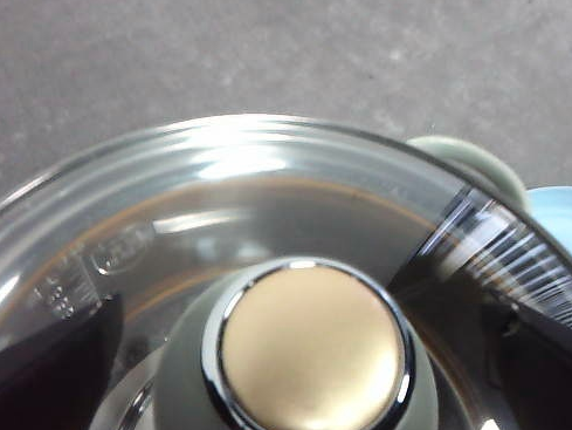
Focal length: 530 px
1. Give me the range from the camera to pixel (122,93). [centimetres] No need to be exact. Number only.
42
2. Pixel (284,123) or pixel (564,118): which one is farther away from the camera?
pixel (564,118)
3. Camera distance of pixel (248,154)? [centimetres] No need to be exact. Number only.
22
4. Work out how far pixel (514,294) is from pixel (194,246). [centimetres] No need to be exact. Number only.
13
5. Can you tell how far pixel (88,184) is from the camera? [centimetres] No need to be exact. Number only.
21
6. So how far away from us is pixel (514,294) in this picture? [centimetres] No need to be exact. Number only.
21
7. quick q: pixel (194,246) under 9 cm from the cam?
no
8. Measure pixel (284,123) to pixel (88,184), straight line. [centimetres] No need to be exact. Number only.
8
